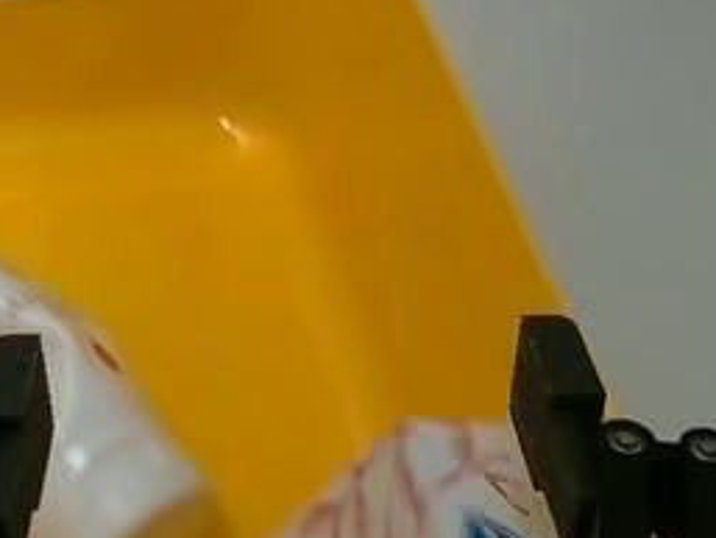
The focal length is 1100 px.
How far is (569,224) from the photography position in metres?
0.380

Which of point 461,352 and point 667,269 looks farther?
point 667,269

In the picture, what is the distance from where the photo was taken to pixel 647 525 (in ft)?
0.484

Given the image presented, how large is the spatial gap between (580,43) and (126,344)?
221mm

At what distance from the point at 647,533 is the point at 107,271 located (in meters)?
0.234

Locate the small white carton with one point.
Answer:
[441,519]

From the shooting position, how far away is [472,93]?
0.410 metres

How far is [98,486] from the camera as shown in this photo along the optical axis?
0.259m

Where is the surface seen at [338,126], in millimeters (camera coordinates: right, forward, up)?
(-7, 340, 44)

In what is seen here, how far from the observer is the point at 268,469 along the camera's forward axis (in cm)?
31.2

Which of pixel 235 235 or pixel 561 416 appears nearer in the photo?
pixel 561 416

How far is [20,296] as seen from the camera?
282 mm

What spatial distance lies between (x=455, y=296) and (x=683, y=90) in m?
0.202

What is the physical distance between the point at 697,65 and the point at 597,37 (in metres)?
0.040

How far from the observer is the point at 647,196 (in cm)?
39.4

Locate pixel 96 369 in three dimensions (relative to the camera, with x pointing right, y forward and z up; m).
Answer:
(-0.067, 0.276, -0.026)

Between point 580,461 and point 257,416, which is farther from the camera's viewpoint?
point 257,416

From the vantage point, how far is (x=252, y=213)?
36.8 cm
